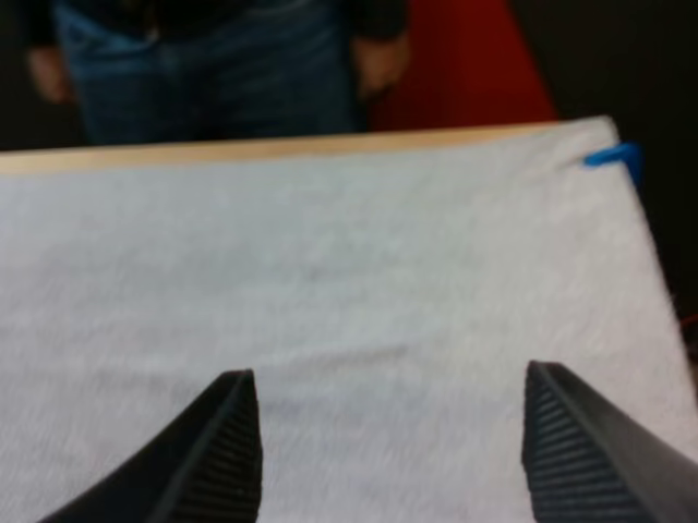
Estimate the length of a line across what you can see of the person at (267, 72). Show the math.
Actual size: about 52.8 cm
Edge pixels: (31, 72), (401, 72)
Size in the image = 401 - 31 = 370 px
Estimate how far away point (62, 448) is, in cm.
51.1
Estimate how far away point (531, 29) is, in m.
1.080
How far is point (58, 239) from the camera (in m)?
0.704
